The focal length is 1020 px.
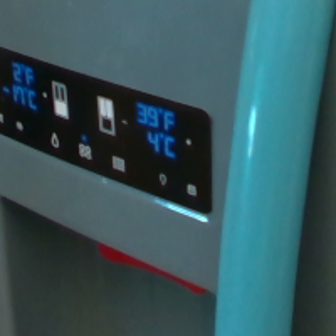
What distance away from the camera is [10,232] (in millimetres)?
324

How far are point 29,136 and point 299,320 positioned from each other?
9.8 centimetres

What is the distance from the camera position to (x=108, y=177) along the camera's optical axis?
10.91 inches

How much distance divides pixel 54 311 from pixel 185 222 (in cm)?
10.3

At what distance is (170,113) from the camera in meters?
0.25

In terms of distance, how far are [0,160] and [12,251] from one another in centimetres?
3.4

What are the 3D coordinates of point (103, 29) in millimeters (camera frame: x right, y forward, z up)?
(-16, 256, 35)

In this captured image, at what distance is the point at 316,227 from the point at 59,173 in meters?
0.09

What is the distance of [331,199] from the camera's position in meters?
0.23

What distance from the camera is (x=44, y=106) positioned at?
28.4 centimetres

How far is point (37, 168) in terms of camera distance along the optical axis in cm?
29.8

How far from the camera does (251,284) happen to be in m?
0.22

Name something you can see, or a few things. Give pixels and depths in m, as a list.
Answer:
- display panel (96, 126): 0.272 m

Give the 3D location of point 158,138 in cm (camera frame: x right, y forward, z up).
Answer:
(-0.2, 25.7, 0.7)

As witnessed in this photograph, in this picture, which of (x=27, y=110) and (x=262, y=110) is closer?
(x=262, y=110)

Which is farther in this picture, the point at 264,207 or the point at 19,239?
the point at 19,239

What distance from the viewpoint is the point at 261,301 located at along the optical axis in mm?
224
